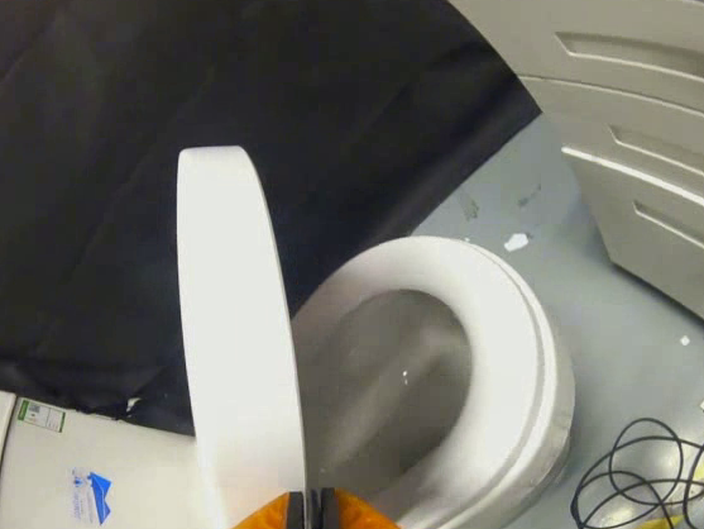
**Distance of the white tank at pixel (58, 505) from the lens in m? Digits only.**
0.304

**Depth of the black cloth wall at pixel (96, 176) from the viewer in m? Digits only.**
0.722

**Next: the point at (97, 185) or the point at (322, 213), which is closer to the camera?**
point at (97, 185)

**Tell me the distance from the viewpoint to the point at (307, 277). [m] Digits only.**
1.081

